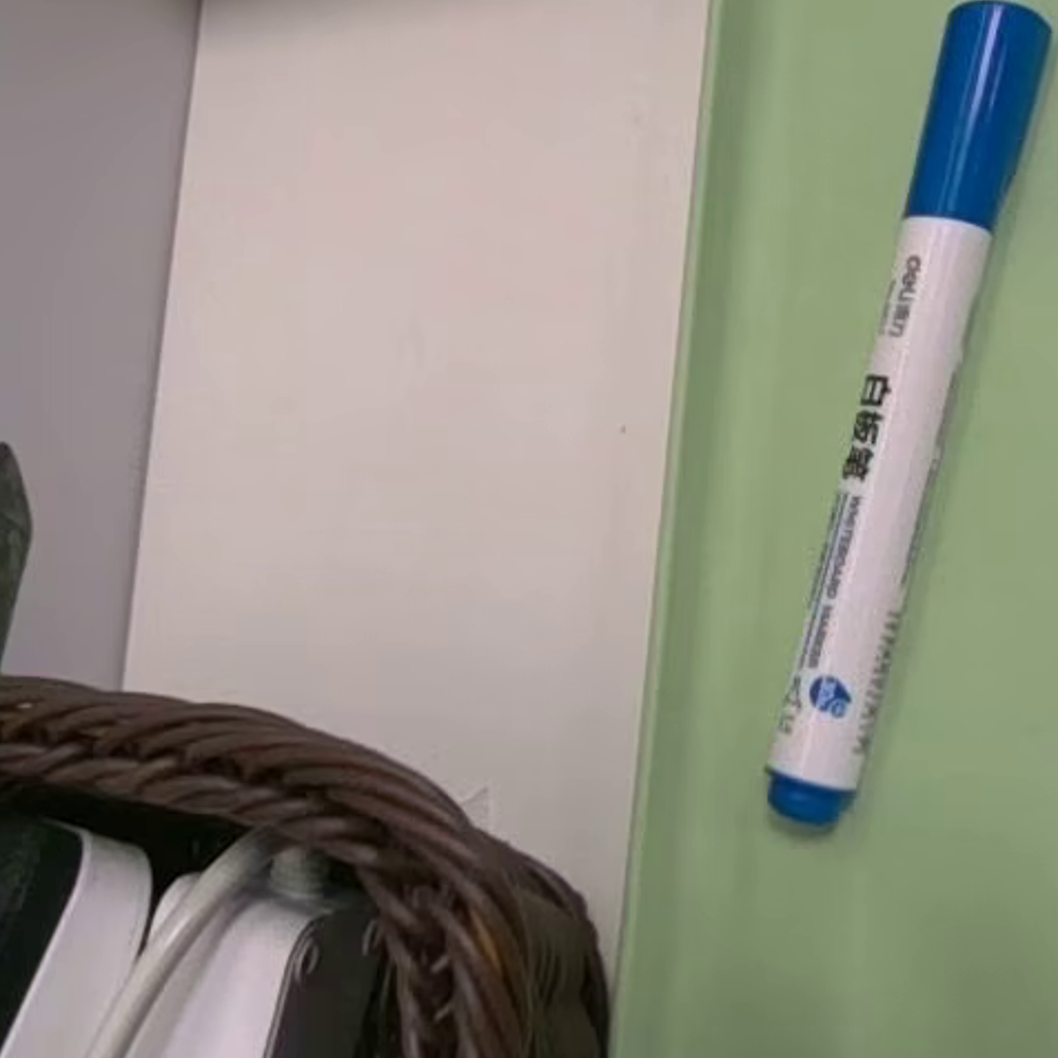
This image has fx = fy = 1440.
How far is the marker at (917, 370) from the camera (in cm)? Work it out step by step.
True size: about 14.4 cm
Opposite edges: (808, 828), (1006, 2)
Apparent size = sqrt((1006 - 808)^2 + (828 - 2)^2) = 849 px
Distance = focal length * true size / apparent size = 1440 * 14.4 / 849 = 24.4 cm
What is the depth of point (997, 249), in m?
0.25
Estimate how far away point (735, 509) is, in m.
0.27
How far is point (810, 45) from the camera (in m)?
0.28
